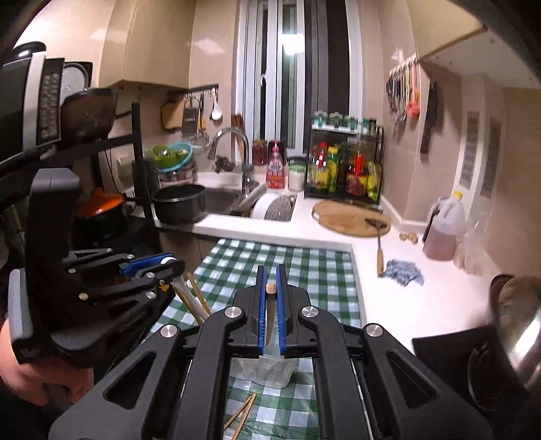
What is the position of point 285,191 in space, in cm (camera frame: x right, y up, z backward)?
(8.6, 16.9, -115.8)

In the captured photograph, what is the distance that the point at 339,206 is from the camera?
91.0 cm

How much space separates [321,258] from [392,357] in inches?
25.22

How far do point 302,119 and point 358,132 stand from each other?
1.234 feet

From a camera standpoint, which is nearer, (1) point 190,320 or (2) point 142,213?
(1) point 190,320

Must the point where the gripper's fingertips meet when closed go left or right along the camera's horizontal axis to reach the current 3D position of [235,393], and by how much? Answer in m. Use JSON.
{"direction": "left", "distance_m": 0.065}

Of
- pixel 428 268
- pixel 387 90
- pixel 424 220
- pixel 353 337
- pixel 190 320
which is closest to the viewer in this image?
pixel 353 337

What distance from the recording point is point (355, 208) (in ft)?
2.928

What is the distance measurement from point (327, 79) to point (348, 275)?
3.557 ft

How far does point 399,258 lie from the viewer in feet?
1.889

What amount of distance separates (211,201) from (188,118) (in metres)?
0.608

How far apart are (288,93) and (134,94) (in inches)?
36.76

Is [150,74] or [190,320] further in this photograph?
[150,74]

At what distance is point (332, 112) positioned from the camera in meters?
1.073

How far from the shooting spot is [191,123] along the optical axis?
115.8cm

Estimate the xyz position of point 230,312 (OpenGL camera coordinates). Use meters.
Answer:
(-0.016, -0.037, -0.078)

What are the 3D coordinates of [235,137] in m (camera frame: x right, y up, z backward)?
(-0.219, 0.522, -1.214)

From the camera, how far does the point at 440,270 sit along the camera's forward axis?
498 millimetres

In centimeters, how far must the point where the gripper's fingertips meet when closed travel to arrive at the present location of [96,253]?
17.1

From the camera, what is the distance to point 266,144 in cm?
117.2

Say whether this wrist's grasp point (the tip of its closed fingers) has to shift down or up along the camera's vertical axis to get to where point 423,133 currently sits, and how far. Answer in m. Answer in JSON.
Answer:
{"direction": "up", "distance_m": 0.348}

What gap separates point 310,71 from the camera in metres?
0.988

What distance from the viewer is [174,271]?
17.2cm

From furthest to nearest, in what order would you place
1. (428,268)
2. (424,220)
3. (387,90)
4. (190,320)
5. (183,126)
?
(183,126) → (387,90) → (424,220) → (428,268) → (190,320)

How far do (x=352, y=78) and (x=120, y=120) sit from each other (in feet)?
4.352

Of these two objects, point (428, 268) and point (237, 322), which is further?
point (428, 268)

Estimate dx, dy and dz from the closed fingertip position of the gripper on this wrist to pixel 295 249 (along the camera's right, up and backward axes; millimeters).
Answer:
(87, -61, -589)
